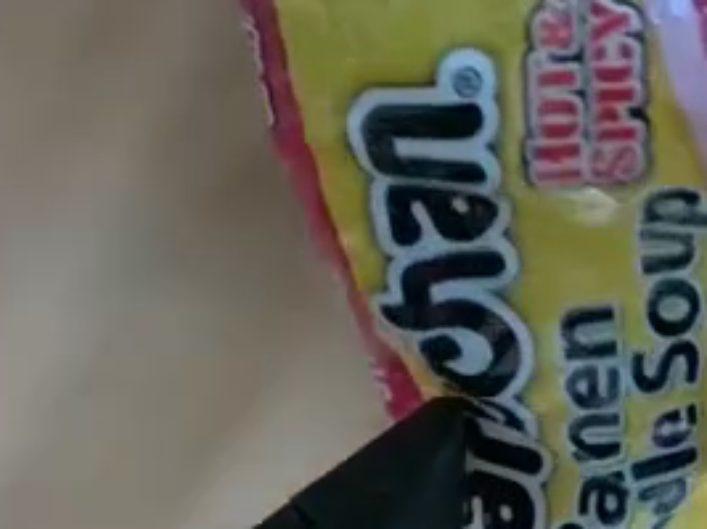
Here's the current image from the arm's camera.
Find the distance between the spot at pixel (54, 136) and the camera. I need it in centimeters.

11.2 centimeters

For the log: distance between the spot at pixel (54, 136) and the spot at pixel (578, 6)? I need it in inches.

2.6 inches

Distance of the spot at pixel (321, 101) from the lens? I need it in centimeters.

8.4 centimeters

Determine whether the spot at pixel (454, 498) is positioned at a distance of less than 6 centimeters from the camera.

no

